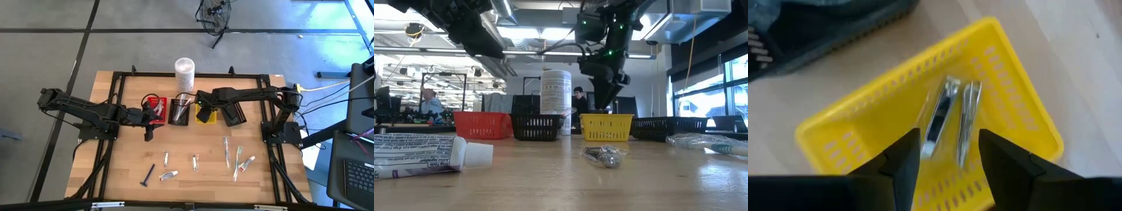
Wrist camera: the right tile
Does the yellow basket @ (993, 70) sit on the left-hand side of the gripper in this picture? No
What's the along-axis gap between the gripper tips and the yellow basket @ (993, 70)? Approximately 0.058 m
